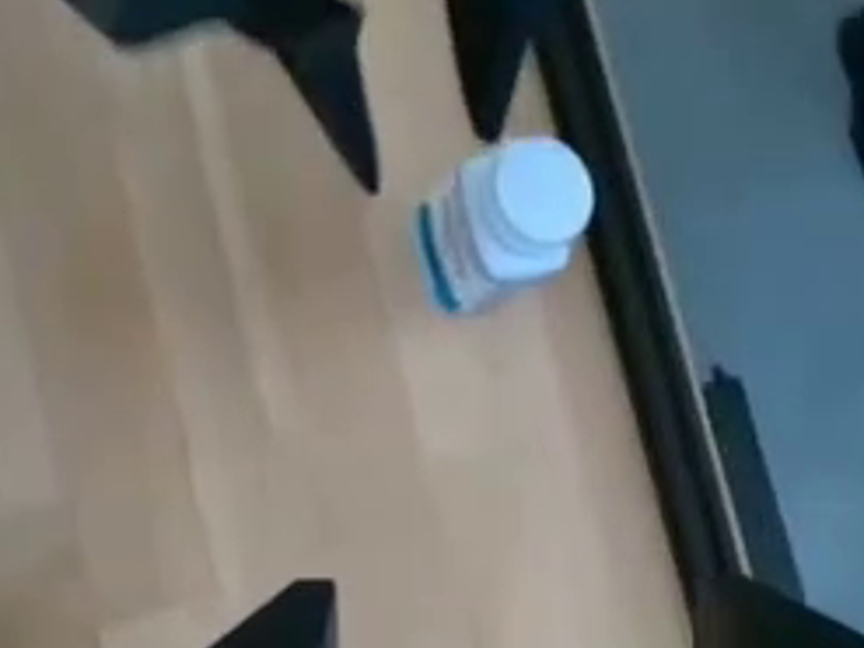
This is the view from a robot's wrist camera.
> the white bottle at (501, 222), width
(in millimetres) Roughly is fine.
49 mm
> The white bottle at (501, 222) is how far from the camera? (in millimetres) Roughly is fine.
401 mm
